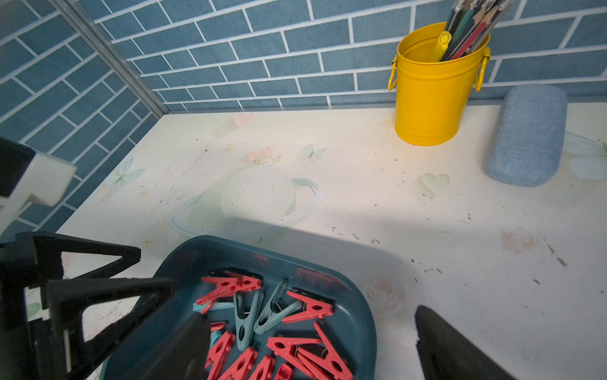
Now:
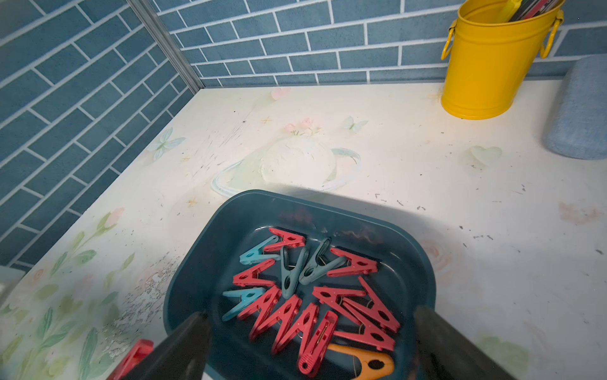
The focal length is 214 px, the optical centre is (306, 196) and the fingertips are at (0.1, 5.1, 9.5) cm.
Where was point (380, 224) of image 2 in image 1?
[328, 273]
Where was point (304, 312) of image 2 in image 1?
[258, 367]
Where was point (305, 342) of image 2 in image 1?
out of view
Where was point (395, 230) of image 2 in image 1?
[341, 280]
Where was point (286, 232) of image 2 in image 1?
[242, 275]
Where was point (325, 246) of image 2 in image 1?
[282, 289]
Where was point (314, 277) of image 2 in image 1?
[269, 325]
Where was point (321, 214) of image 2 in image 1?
[274, 259]
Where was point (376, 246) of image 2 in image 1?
[330, 288]
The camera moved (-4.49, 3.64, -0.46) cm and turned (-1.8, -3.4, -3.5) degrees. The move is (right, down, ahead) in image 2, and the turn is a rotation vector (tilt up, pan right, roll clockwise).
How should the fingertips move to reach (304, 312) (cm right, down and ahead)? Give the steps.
Same point in image 1: (258, 367)
Lens distortion: small
Corrected for the turn = (258, 367) rotated by (1.8, 3.4, 3.5) degrees = (262, 351)
Disparity in x = 262 - 304 = -42 px
Pixels from centre = 262 - 306 = -44 px
Depth = (focal length * move right - pixels from centre * move ahead) / disparity = (214 * (-4.49) - (-44) * (-0.46)) / (-42) = (-960.86 - 20.24) / (-42) = -981.1 / (-42) = 23.4 cm
Right of the camera ≈ -0.2 cm
Down from the camera ≈ 11.8 cm
From the fingertips = (right, down, depth) - fingertips = (-0.2, 11.8, 23.4) - (0.1, 5.1, 9.5) = (-0.3, 6.7, 13.9) cm
Between the fingers? no
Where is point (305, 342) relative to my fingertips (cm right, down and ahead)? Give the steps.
Same point in image 1: out of view, so can't triangulate
Estimated depth ≈ 21.5 cm
Right of the camera ≈ -0.1 cm
Down from the camera ≈ 13.6 cm
From the fingertips = (right, down, depth) - fingertips = (-0.1, 13.6, 21.5) - (0.1, 5.1, 9.5) = (-0.2, 8.5, 12.0) cm
Between the fingers? no
